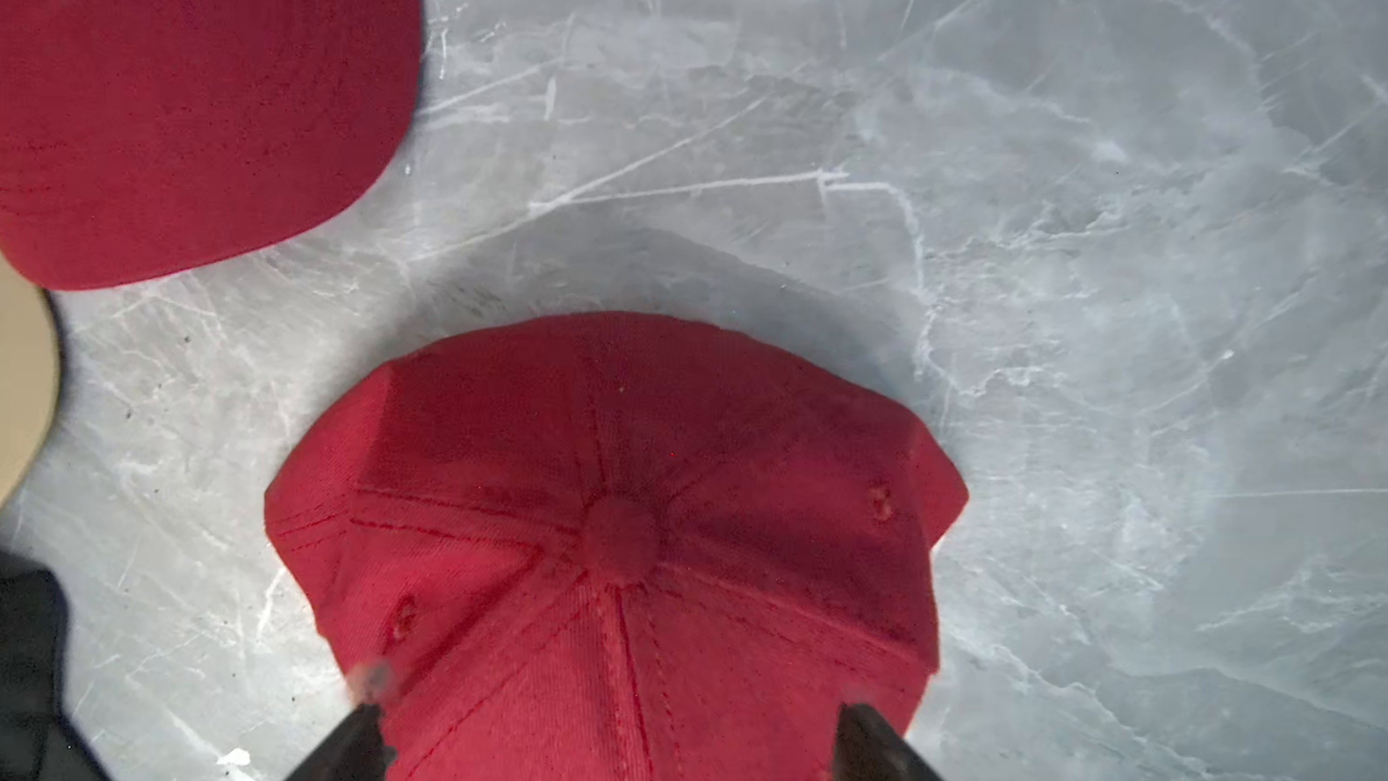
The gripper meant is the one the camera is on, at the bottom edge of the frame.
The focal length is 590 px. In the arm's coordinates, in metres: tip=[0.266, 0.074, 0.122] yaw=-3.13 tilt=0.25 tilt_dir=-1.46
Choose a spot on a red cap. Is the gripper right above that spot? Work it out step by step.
Red cap: at (620, 523)
Going straight down, the gripper lands at: (616, 656)
Error right in the picture ≈ 0.001 m
Error up in the picture ≈ 0.024 m
Picture right, in the arm's axes = (cos(yaw), sin(yaw)) = (cos(-3.13), sin(-3.13)) = (-1.000, -0.012)
Picture up, in the arm's axes = (-sin(yaw), cos(yaw)) = (0.012, -1.000)
Move = error right × picture right + error up × picture up = 0.001 × (-1.000, -0.012) + 0.024 × (0.012, -1.000) = (-0.001, -0.024) m
Goal = tip + move = (0.266, 0.074) + (-0.001, -0.024) = (0.265, 0.050) m
Distance to move = √((-0.001)² + (-0.024)²) = 0.024 m
Lined up (within 0.02 m)? 0.024 ≥ 0.02, so no
